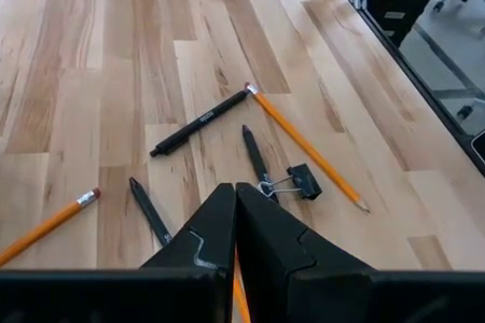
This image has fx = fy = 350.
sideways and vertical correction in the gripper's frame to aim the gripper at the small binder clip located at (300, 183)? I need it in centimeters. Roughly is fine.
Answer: right 7 centimeters and down 9 centimeters
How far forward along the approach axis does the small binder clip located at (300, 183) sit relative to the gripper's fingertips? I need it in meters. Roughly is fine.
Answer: about 0.19 meters
